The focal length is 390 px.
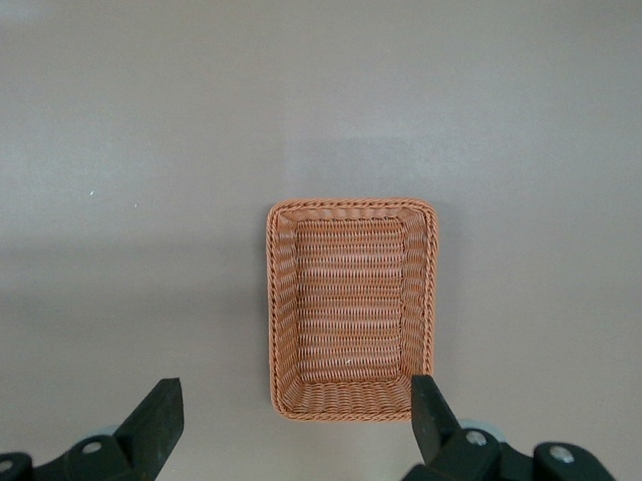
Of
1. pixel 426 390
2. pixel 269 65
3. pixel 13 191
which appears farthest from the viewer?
pixel 13 191

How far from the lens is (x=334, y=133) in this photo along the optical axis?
59.5 centimetres

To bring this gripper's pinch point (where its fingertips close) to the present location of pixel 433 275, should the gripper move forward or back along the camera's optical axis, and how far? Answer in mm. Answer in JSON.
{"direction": "forward", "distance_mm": 392}

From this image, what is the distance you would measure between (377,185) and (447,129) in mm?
135

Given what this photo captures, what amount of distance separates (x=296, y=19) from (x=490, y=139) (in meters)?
0.342

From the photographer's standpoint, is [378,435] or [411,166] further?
[378,435]

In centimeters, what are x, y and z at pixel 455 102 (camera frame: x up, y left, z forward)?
(21.0, -19.9, 58.1)

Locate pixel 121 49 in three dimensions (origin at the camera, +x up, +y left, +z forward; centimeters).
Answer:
(29.6, 30.9, 59.0)

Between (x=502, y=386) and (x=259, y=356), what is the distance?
40.6cm

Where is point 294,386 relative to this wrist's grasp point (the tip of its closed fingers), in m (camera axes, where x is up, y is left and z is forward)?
(-0.177, 0.037, 0.472)

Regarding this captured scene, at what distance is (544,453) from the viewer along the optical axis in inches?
3.78

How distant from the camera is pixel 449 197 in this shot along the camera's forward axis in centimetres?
60.0

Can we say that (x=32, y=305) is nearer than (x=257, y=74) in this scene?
No

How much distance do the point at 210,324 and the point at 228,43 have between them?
0.443m

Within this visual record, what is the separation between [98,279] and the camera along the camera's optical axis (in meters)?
0.642

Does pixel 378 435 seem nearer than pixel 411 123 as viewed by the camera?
No

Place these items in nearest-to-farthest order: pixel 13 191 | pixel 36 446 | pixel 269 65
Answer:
pixel 269 65 < pixel 13 191 < pixel 36 446

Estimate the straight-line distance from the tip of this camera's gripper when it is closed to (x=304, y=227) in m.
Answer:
0.454

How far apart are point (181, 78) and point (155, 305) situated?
0.365 meters

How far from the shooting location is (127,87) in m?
0.598

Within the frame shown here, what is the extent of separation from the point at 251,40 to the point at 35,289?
542 millimetres

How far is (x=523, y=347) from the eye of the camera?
62.8 cm

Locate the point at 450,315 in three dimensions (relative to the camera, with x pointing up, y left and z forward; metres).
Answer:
(-0.118, -0.206, 0.625)

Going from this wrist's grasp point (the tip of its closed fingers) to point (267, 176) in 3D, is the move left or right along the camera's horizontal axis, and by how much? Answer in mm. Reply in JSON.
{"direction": "left", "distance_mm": 77}

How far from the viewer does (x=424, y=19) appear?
0.566 meters

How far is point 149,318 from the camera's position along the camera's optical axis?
0.647 metres

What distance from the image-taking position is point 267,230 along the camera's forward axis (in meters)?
0.564
